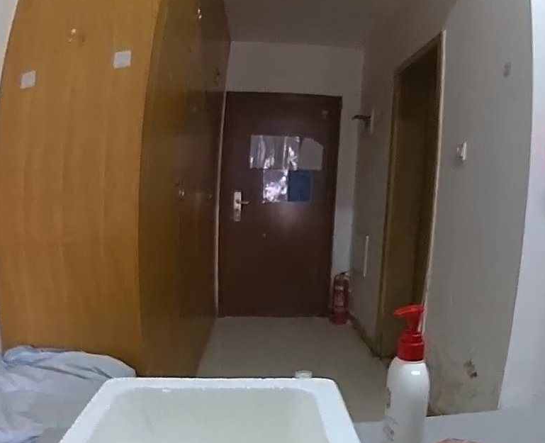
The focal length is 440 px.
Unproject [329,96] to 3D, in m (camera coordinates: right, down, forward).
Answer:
(0.473, -1.176, 3.913)

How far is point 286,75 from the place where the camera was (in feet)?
12.820

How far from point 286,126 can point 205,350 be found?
2.072 meters

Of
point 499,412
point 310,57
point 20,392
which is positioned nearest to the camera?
point 499,412

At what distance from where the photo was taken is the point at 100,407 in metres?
0.264

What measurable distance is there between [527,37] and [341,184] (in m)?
2.666

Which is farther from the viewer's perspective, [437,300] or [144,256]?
[437,300]

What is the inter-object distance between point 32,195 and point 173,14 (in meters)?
0.840

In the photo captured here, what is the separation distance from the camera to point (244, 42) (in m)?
3.884

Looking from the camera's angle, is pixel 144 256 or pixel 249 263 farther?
pixel 249 263

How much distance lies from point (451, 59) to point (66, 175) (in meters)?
1.788

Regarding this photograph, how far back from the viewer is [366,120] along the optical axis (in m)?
3.588

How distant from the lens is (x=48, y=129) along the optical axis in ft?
4.424

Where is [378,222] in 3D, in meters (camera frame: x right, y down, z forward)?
(0.752, -0.005, 3.091)

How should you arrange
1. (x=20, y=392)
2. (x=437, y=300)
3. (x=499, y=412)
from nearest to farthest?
(x=499, y=412) → (x=20, y=392) → (x=437, y=300)

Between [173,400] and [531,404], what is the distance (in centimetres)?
156.3

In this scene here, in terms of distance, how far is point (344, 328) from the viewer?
357.1 centimetres

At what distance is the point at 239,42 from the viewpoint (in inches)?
152.89

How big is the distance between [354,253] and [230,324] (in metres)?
1.237

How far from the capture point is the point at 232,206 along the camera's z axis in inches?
154.39

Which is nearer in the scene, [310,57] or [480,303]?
[480,303]

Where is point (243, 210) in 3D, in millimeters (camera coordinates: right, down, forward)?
(-260, -106, 3925)

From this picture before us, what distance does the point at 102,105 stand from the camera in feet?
4.439
